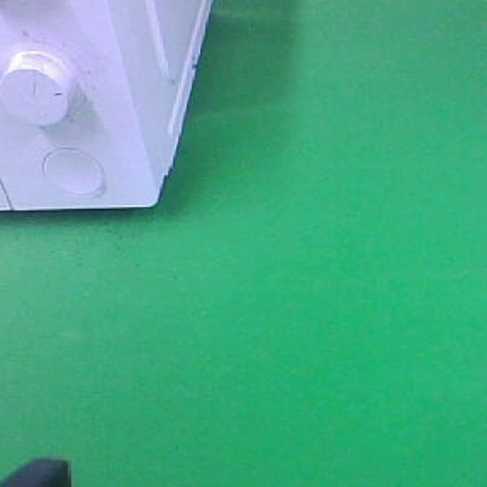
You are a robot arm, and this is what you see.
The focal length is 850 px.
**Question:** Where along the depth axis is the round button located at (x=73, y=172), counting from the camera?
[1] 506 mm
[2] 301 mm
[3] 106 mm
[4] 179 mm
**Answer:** 1

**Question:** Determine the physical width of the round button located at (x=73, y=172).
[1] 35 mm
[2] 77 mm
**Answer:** 1

